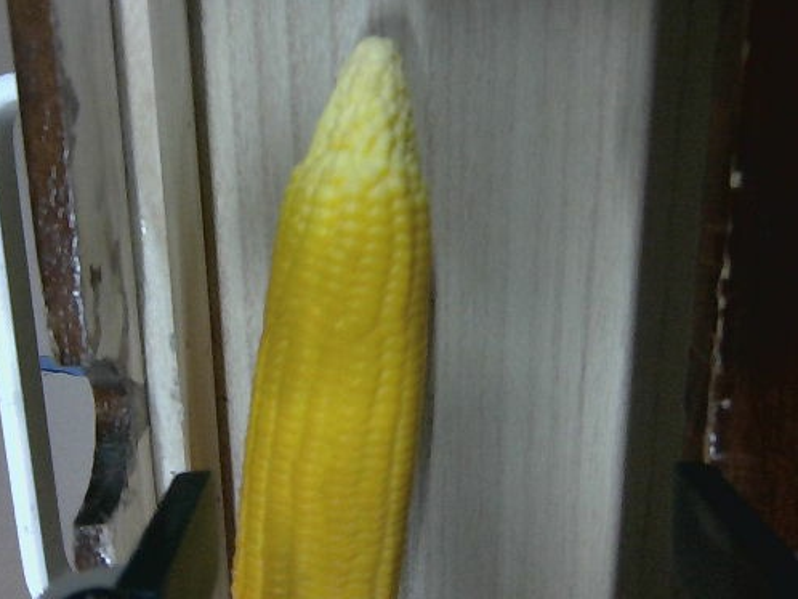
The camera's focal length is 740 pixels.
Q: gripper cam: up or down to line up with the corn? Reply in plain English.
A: Go up to aim at the corn.
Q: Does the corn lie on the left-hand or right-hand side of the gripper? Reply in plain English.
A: It's left for the corn.
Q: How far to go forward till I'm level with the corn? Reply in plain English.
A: Approx. 1.3 inches.
